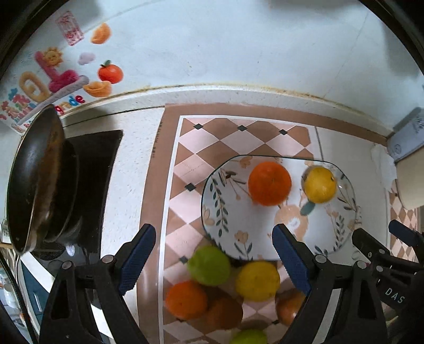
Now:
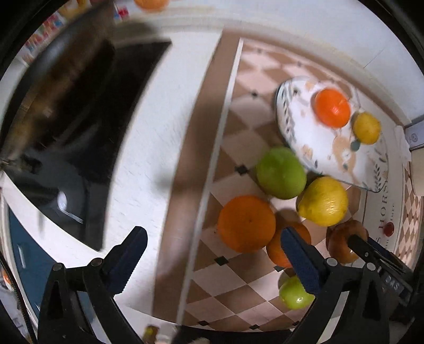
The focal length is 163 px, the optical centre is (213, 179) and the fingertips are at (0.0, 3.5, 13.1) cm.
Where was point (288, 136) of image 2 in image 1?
[218, 229]
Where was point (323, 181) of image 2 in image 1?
[247, 269]
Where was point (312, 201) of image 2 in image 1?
[237, 287]
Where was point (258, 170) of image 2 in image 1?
[189, 266]
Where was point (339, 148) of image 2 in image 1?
[284, 219]
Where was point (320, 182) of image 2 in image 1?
[244, 271]
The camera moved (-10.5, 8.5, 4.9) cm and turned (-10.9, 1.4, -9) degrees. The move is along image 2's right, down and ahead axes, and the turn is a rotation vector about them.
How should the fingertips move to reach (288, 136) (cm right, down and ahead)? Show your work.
Match in image 1: (218, 229)
Lens distortion: too large to triangulate
Estimated depth ≈ 18.9 cm
Right of the camera ≈ 9.7 cm
Down from the camera ≈ -5.5 cm
From the fingertips = (right, down, depth) - fingertips = (9.7, -5.5, 18.9) - (0.0, 3.5, 13.1) = (9.7, -9.0, 5.8) cm
Between the fingers? no
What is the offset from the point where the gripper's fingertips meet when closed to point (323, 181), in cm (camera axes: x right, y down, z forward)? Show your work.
Match in image 1: (247, 269)
Lens distortion: too large to triangulate
Estimated depth ≈ 15.9 cm
Right of the camera ≈ 12.8 cm
Down from the camera ≈ 0.3 cm
From the fingertips = (right, down, depth) - fingertips = (12.8, 0.3, 15.9) - (0.0, 3.5, 13.1) = (12.8, -3.2, 2.8) cm
Between the fingers? no
